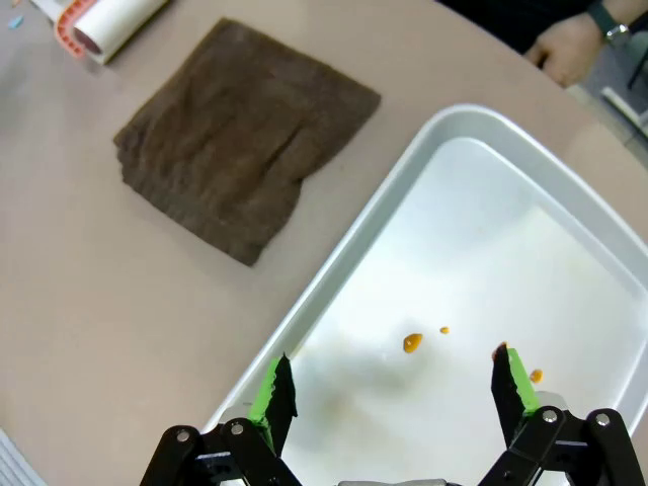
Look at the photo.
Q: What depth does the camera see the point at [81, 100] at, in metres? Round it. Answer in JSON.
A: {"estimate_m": 0.28}
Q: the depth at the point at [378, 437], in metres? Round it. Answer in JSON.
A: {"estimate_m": 0.23}
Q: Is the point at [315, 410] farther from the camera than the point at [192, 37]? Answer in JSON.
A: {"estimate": false}
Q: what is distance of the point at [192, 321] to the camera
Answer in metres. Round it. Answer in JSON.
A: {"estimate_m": 0.24}
